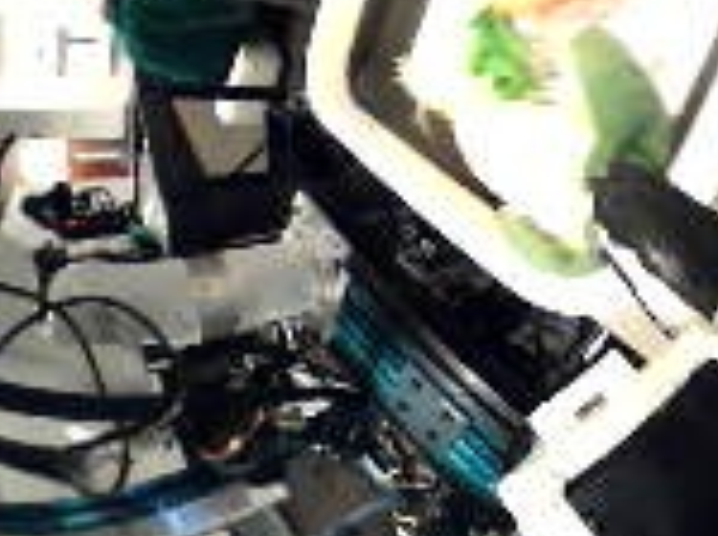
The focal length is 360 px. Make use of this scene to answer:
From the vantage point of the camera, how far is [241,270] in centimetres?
42.5

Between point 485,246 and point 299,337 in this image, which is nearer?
point 485,246

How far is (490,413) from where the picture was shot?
33.2cm

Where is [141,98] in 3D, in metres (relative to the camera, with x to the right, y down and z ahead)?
(-0.656, -0.429, 0.913)

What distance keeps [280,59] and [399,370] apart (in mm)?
1912

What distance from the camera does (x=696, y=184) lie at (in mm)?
104

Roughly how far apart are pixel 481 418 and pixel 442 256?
0.588 feet

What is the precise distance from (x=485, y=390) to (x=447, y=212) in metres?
0.192

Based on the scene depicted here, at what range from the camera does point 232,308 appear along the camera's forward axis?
413mm

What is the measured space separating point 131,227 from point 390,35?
39.04 inches

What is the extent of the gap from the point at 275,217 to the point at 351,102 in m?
0.415

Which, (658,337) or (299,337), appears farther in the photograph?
(299,337)

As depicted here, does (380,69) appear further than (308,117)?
No

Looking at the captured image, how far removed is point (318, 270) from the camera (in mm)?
462

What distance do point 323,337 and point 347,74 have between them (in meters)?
0.354

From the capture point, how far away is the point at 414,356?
39.3 cm

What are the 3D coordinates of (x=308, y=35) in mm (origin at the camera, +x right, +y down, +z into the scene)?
(-306, -1121, 1570)

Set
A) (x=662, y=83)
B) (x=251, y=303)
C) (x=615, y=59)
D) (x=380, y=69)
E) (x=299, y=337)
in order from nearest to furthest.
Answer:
1. (x=615, y=59)
2. (x=662, y=83)
3. (x=380, y=69)
4. (x=251, y=303)
5. (x=299, y=337)

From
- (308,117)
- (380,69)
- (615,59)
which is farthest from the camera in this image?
(308,117)

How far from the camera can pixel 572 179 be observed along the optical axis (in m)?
0.131

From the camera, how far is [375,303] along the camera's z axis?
1.378ft

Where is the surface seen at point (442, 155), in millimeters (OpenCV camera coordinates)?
(65, -88, 272)

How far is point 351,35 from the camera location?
0.283 m
